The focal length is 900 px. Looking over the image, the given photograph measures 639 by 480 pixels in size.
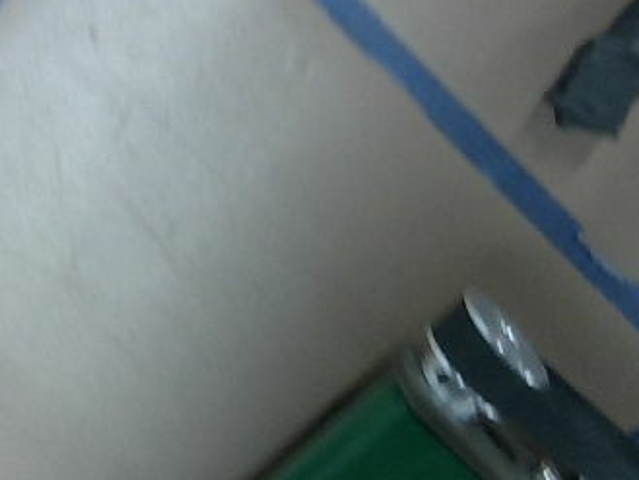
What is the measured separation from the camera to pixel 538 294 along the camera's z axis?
29.3cm

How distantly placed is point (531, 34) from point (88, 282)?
0.534 feet

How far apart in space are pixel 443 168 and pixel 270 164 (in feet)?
0.18

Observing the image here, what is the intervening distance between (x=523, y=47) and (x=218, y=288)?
0.404 feet

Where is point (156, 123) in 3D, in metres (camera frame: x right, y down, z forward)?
(-0.052, -0.037, 0.282)

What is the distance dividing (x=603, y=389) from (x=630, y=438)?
2.4 cm

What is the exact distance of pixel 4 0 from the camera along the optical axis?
0.896 ft

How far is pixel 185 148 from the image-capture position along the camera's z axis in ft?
0.93

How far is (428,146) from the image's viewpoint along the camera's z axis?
28.1 centimetres

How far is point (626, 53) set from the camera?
0.26 metres

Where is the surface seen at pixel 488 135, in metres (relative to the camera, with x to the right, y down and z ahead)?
(0.052, -0.032, 0.279)

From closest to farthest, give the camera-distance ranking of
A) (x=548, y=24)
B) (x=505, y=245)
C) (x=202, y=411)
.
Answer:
(x=548, y=24) → (x=505, y=245) → (x=202, y=411)

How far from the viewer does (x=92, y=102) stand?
0.28 metres

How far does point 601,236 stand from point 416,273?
5.9cm

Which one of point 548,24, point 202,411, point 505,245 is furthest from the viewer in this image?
point 202,411

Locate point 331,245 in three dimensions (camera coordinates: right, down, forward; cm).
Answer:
(0.4, 0.2, 29.2)

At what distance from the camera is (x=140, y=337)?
304 millimetres

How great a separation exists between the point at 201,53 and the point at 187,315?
0.09 metres

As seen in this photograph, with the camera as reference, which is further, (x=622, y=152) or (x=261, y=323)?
(x=261, y=323)

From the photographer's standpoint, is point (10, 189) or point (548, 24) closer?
point (548, 24)

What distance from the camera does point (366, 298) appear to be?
29.6 cm

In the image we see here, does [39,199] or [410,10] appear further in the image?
[39,199]

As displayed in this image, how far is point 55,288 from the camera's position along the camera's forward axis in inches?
11.83
